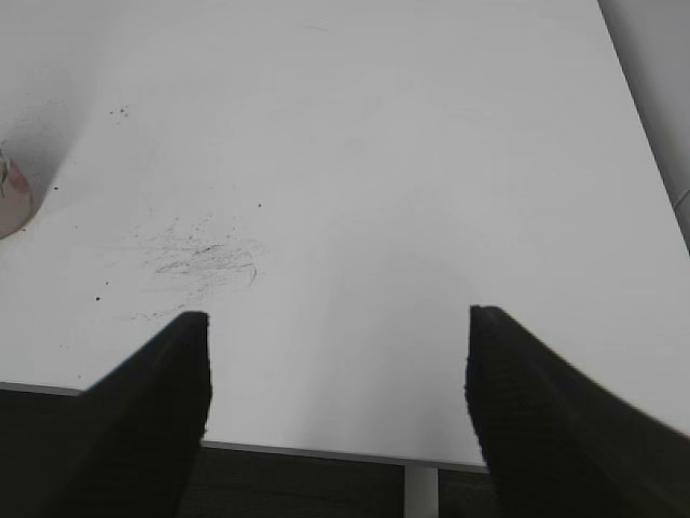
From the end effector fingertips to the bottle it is 0.379 metres.
